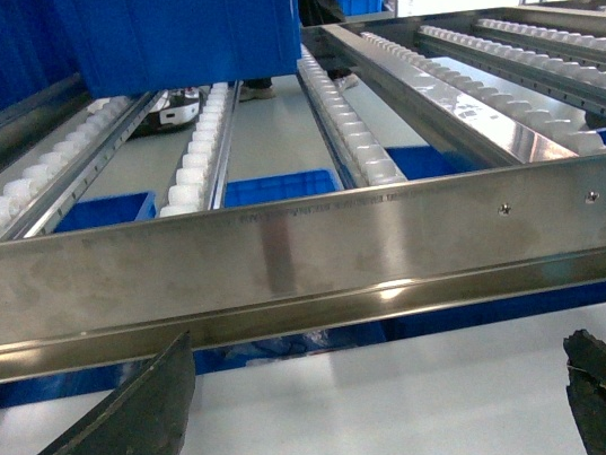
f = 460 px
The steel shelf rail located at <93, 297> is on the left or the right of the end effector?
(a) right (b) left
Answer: b
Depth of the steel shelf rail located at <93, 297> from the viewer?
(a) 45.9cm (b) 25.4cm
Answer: b
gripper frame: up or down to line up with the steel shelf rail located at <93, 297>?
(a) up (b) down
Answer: b
